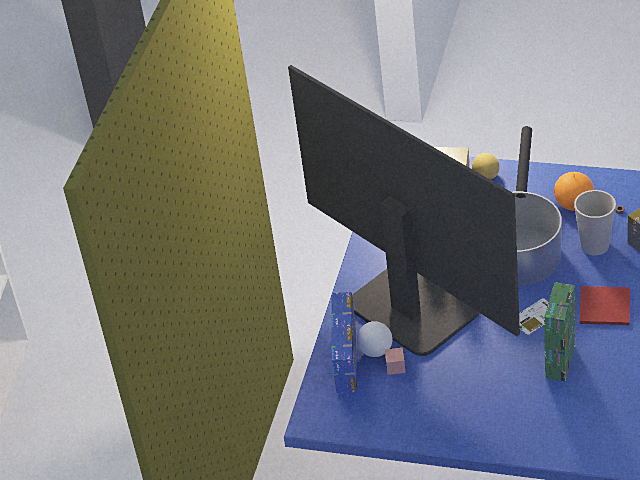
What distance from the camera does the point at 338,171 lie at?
10.719 ft

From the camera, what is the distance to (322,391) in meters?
3.219

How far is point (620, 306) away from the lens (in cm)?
328.6

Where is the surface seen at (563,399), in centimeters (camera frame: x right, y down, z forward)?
(44.0, 28.8, 314.5)

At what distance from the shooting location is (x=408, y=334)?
10.786 ft

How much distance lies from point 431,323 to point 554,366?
0.881 ft

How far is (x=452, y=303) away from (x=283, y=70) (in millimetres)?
1921

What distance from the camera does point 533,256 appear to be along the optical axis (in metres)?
3.312

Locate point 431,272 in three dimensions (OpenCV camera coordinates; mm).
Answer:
(206, 60, 3213)

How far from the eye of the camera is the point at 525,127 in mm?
3511

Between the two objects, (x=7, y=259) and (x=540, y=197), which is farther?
(x=7, y=259)

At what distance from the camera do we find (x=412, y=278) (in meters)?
3.248

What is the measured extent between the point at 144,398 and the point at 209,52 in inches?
27.38

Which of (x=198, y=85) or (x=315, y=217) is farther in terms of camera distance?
(x=315, y=217)

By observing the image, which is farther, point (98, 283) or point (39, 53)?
point (39, 53)

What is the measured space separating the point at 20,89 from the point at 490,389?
2444 millimetres

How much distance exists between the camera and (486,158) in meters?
3.559
